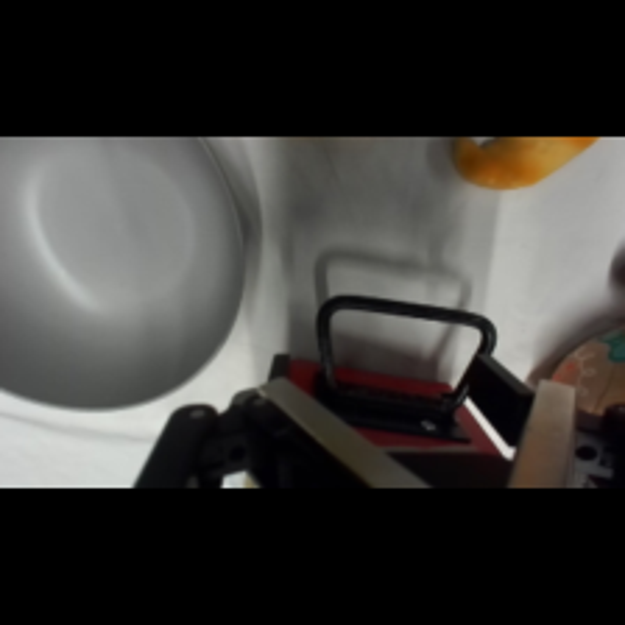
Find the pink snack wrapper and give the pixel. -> Not in view.
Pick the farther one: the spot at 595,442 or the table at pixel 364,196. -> table at pixel 364,196
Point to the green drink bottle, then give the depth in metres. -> Not in view.
